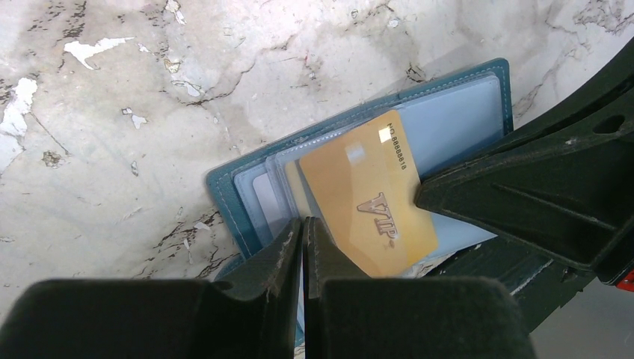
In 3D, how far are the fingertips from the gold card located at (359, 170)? Something like 3.7 cm.
